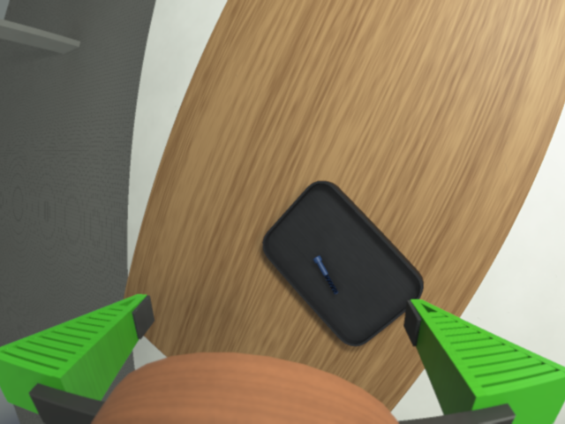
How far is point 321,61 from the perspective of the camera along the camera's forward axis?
0.319m

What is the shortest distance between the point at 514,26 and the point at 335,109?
192 mm

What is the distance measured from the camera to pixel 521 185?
0.805 feet

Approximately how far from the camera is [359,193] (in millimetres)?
311

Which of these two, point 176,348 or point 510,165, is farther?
point 176,348

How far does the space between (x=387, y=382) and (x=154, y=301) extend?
31.3 cm

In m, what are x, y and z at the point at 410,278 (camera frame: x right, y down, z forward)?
(0.113, 0.060, 0.291)

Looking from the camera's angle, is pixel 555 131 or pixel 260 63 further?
pixel 260 63

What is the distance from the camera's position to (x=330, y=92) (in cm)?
31.7

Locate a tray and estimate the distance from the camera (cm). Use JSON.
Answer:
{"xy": [347, 261], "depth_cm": 31.7}

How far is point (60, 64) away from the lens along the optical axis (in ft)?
6.504

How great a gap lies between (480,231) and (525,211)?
4.5 cm

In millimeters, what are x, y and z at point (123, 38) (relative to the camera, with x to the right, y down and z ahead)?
(-907, -963, 1642)

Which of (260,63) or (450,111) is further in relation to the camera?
(260,63)

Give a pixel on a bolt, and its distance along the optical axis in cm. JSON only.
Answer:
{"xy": [325, 273], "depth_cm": 32.1}

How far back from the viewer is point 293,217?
1.111 ft

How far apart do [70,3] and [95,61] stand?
847 millimetres

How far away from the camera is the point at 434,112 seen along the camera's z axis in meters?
0.275

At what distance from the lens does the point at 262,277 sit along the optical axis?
1.188 feet
